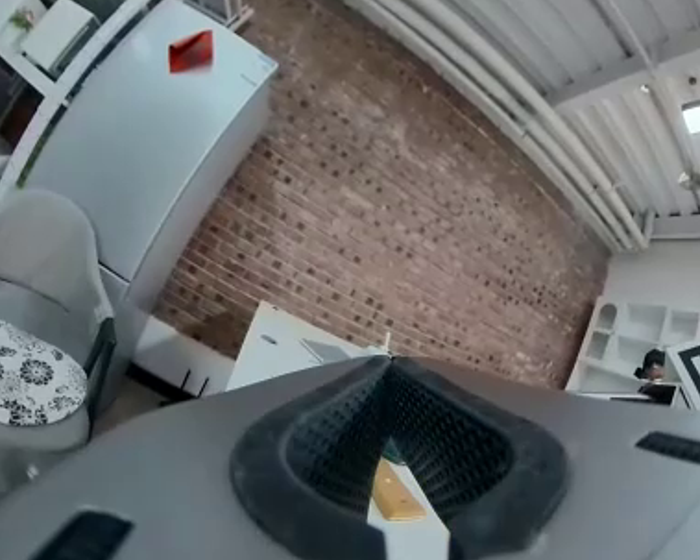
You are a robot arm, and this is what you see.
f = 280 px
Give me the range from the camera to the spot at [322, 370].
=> 0.11 m
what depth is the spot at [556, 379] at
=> 2.39 m
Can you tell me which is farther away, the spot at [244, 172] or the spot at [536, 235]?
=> the spot at [536, 235]
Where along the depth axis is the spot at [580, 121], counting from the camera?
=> 1.58 m
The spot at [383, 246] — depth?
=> 1.68 m
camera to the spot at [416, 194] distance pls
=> 1.69 m
